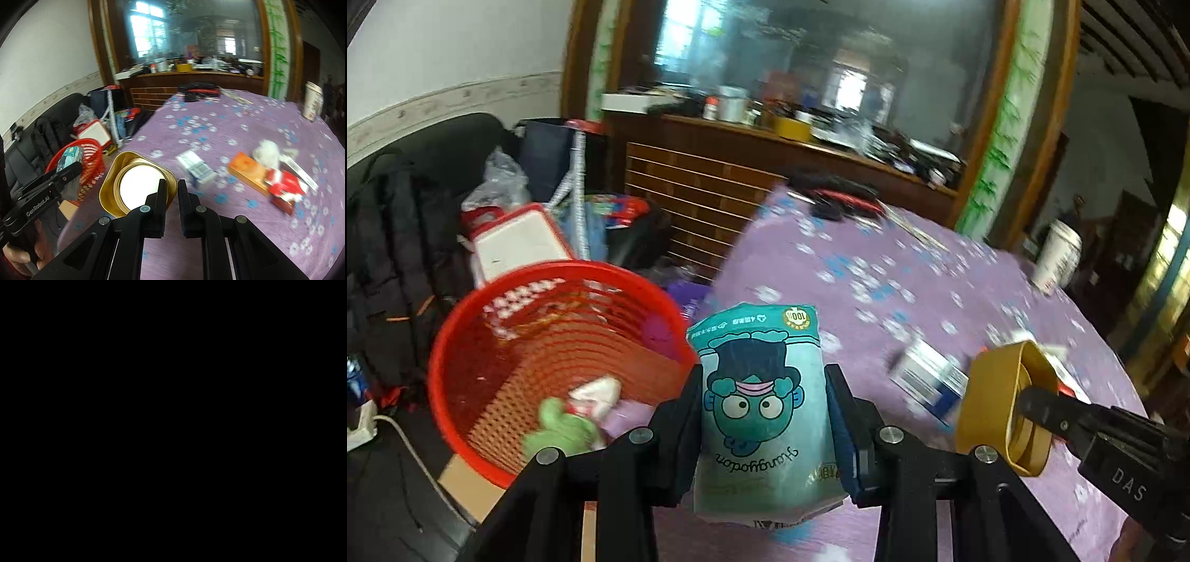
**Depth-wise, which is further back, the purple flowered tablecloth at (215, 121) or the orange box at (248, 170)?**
purple flowered tablecloth

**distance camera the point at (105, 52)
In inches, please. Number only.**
39.7

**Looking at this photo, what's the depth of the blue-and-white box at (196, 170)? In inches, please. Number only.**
8.8

